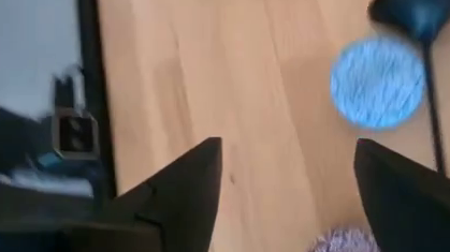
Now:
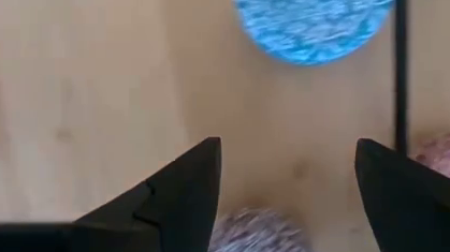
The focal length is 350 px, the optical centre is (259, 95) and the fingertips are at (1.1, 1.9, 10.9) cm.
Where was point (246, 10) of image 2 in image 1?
[337, 98]
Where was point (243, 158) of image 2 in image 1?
[342, 193]
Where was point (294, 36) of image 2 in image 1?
[366, 112]
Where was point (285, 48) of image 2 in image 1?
[362, 120]
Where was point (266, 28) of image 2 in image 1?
[350, 108]
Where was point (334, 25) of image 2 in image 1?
[389, 104]
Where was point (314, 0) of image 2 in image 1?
[376, 91]
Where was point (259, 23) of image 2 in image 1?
[346, 105]
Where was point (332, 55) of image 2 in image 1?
[389, 121]
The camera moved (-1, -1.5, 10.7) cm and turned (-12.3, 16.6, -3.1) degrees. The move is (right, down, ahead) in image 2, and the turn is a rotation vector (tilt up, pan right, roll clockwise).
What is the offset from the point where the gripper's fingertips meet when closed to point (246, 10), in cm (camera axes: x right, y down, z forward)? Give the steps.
Match in image 1: (337, 98)
Lens distortion: small, but the parallax is too slight for a reliable depth
Depth ≈ 13.0 cm
Right of the camera = (x - centre x) · depth / focal length = (246 - 259) · 13.0 / 350 = -0.5 cm
Down from the camera = (y - centre y) · depth / focal length = (10 - 95) · 13.0 / 350 = -3.2 cm
Offset = (right, down, depth) - fingertips = (-0.5, -3.2, 13.0) - (1.1, 1.9, 10.9) = (-1.6, -5.1, 2.1) cm
If I closed now, would that point be between the fingertips? no
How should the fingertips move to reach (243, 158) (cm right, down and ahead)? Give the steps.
Match in image 1: (342, 193)
Lens distortion: small
With the camera's turn undone = (342, 193) rotated by (12.3, -16.6, 3.1) degrees = (235, 115)
Shift in y = 115 - 158 = -43 px
Pixels from centre = 115 - 95 = 20 px
Depth = (focal length · move down - pixels from centre · move ahead) / shift = (350 · (-1.5) - 20 · 10.7) / (-43) = (-525 - 214) / (-43) = -739 / (-43) = 17.2 cm
Right of the camera = (x - centre x) · depth / focal length = (243 - 259) · 17.2 / 350 = -0.8 cm
Down from the camera = (y - centre y) · depth / focal length = (158 - 95) · 17.2 / 350 = 3.1 cm
Offset = (right, down, depth) - fingertips = (-0.8, 3.1, 17.2) - (1.1, 1.9, 10.9) = (-1.9, 1.2, 6.3) cm
If I closed now, would that point be between the fingertips? no
